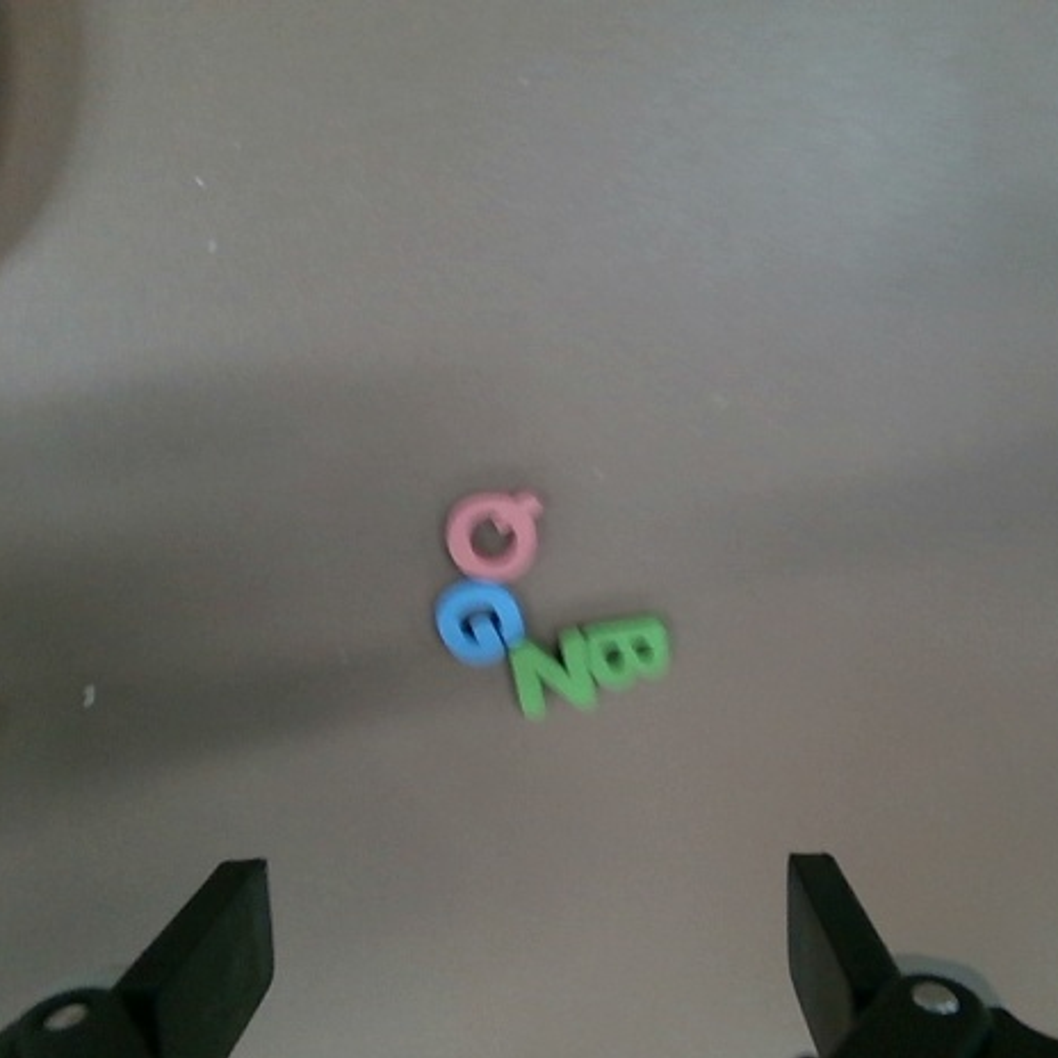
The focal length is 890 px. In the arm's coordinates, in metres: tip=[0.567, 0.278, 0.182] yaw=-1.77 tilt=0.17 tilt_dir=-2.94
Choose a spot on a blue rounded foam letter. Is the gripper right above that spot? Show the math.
Blue rounded foam letter: pixel (477, 614)
Spot straight below the gripper: (521, 575)
Offset right in the picture ≈ -0.017 m
Offset up in the picture ≈ -0.015 m
Picture right, in the arm's axes = (cos(yaw), sin(yaw)) = (cos(-1.77), sin(-1.77)) = (-0.198, -0.980)
Picture up, in the arm's axes = (-sin(yaw), cos(yaw)) = (0.980, -0.198)
Move = offset right × picture right + offset up × picture up = -0.017 × (-0.198, -0.980) + (-0.015) × (0.980, -0.198) = (-0.011, 0.020) m
Goal = tip + move = (0.567, 0.278) + (-0.011, 0.020) = (0.556, 0.298) m
Length of the move = √((-0.011)² + 0.020²) = 0.023 m
Lined up (within 0.02 m)? 0.023 ≥ 0.02, so no
